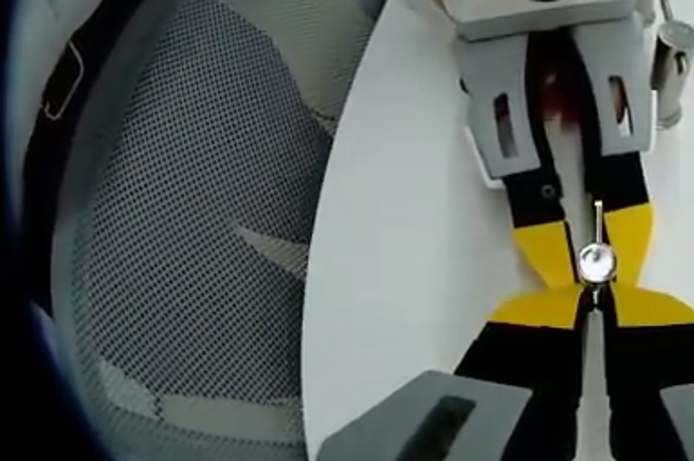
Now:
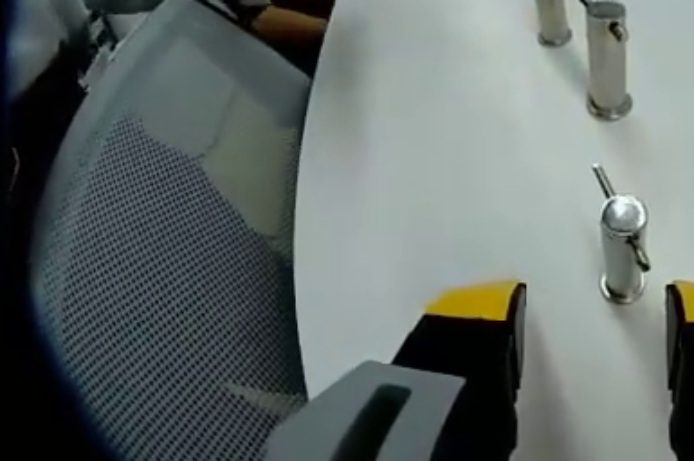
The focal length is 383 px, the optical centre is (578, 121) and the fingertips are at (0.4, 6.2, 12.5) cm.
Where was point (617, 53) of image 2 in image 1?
[677, 81]
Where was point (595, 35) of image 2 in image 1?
[663, 52]
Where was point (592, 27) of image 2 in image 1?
[660, 47]
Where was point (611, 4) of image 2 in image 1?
[687, 28]
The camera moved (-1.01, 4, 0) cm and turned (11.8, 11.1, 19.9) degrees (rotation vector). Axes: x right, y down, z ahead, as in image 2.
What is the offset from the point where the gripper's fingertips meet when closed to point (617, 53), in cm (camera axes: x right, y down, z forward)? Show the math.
Same point in image 1: (677, 81)
Lens distortion: small
With the camera's turn undone = (677, 81) rotated by (-11.8, -11.1, -19.9) degrees = (596, 141)
Parallax in y = 141 − 53 = 88 px
Pixels from centre = 141 − 121 = 20 px
Depth = (focal length × move down − pixels from centre × move ahead) ÷ parallax = (383 × 4 − 20 × 0) ÷ 88 = (1532 − 0) ÷ 88 = 1532 ÷ 88 = 17.4 cm
Right of the camera = (x − centre x) × depth ÷ focal length = (617 − 578) × 17.4 ÷ 383 = 1.8 cm
Down from the camera = (y − centre y) × depth ÷ focal length = (53 − 121) × 17.4 ÷ 383 = -3.1 cm
Offset = (right, down, depth) − fingertips = (1.8, -3.1, 17.4) − (0.4, 6.2, 12.5) = (1.4, -9.3, 4.9) cm
Between the fingers? no
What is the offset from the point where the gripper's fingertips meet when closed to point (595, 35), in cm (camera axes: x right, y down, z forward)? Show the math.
Same point in image 1: (663, 52)
Lens distortion: small
With the camera's turn undone = (663, 52) rotated by (-11.8, -11.1, -19.9) degrees = (574, 120)
Parallax in y = 120 − 35 = 85 px
Pixels from centre = 120 − 121 = -1 px
Depth = (focal length × move down − pixels from centre × move ahead) ÷ parallax = (383 × 4 − (-1) × 0) ÷ 85 = (1532 − 0) ÷ 85 = 1532 ÷ 85 = 18.0 cm
Right of the camera = (x − centre x) × depth ÷ focal length = (595 − 578) × 18.0 ÷ 383 = 0.8 cm
Down from the camera = (y − centre y) × depth ÷ focal length = (35 − 121) × 18.0 ÷ 383 = -4.0 cm
Offset = (right, down, depth) − fingertips = (0.8, -4.0, 18.0) − (0.4, 6.2, 12.5) = (0.4, -10.2, 5.5) cm
Between the fingers? no
